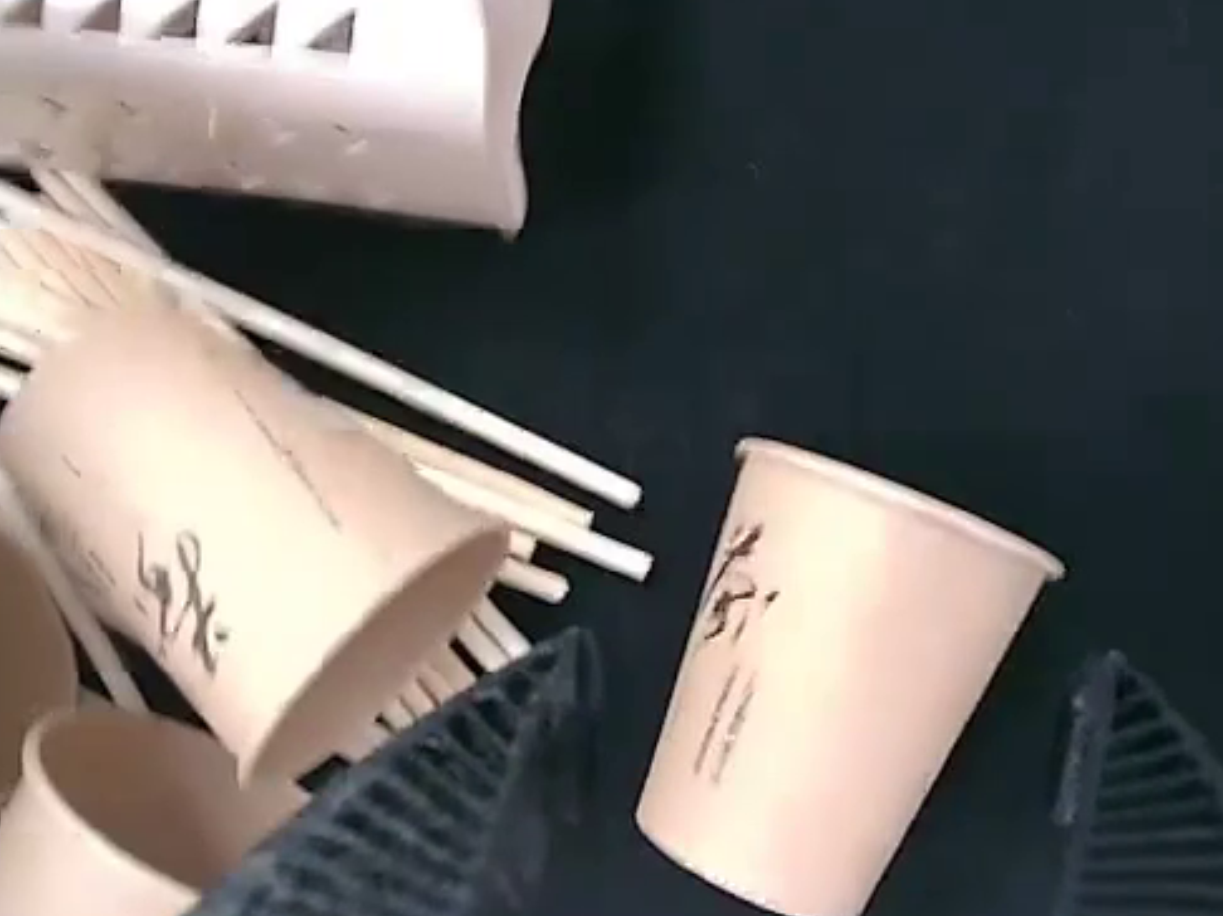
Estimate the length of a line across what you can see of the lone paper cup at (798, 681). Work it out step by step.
True size ≈ 6.0 cm
Edges: (689, 633), (952, 749)
Size in the image = √((952 - 689)² + (749 - 633)²) = 287 px
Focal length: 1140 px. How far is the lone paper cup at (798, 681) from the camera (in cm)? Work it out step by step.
Depth = focal length · true size / size in the image = 1140 · 6.0 / 287 = 23.8 cm
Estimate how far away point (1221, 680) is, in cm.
28.0
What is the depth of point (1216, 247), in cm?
29.0
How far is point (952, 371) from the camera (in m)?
0.288
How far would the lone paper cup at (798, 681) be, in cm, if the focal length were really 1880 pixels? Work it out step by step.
Depth = focal length · true size / size in the image = 1880 · 6.0 / 287 = 39.3 cm
